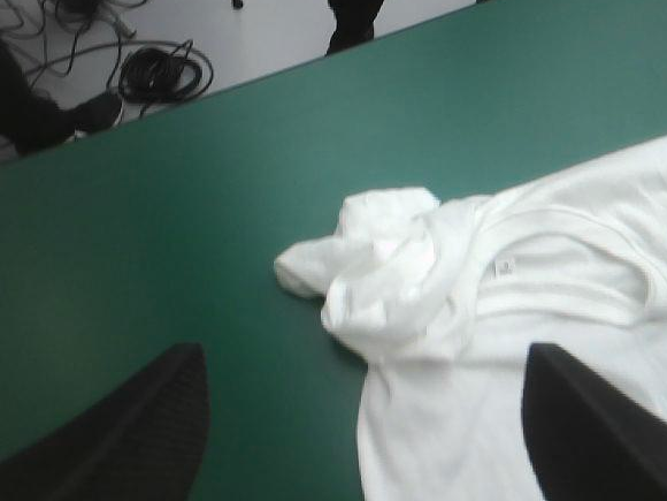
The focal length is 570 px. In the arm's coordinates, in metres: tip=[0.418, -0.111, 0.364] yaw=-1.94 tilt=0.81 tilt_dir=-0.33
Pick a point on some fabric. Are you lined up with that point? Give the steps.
Fabric: pixel (602, 258)
Going straight down, the gripper lands at: (391, 468)
Gap right in the image ≈ 0.161 m
Gap up in the image ≈ 0.137 m
Image right, in the arm's axes = (cos(yaw), sin(yaw)) = (cos(-1.94), sin(-1.94)) = (-0.361, -0.933)
Image up, in the arm's axes = (-sin(yaw), cos(yaw)) = (0.933, -0.361)
Move = gap right · image right + gap up · image up = 0.161 · (-0.361, -0.933) + 0.137 · (0.933, -0.361) = (0.070, -0.200) m
Goal = tip + move = (0.418, -0.111) + (0.070, -0.200) = (0.488, -0.311) m
Length of the move = √(0.070² + (-0.200)²) = 0.212 m
Lined up (within 0.02 m)? 0.212 ≥ 0.02, so no
